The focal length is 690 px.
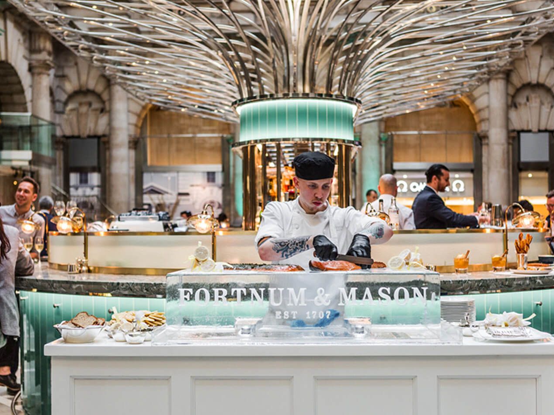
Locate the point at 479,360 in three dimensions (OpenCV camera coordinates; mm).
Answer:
(825, 621, 2813)

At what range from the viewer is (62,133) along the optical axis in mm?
19944

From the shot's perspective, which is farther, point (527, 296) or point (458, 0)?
point (458, 0)

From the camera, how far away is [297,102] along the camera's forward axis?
6842 mm

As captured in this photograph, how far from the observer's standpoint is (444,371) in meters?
2.81

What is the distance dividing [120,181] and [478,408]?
17284 mm

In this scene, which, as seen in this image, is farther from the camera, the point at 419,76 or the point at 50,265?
the point at 419,76

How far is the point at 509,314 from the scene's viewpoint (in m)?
3.05

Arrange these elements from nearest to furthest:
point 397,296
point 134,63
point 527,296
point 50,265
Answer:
point 397,296 → point 527,296 → point 50,265 → point 134,63

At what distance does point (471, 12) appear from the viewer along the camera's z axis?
8.33 meters

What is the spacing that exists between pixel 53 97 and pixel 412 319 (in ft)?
59.8

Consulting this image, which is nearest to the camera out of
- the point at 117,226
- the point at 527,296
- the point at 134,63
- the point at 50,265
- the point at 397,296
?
the point at 397,296

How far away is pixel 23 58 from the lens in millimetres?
17681

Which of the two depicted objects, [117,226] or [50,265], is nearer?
[50,265]

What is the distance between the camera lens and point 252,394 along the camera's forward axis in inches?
112

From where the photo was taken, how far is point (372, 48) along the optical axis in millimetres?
7614

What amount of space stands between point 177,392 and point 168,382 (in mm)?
56

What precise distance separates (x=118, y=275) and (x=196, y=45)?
3.97 m

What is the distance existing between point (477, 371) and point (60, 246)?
4.34 metres

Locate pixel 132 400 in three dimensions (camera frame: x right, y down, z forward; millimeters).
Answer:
(-600, 800, 2884)

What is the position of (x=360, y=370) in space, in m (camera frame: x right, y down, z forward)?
(0.34, 0.66, 2.80)

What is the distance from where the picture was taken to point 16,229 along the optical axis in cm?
460

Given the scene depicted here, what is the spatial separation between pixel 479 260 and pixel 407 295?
332cm
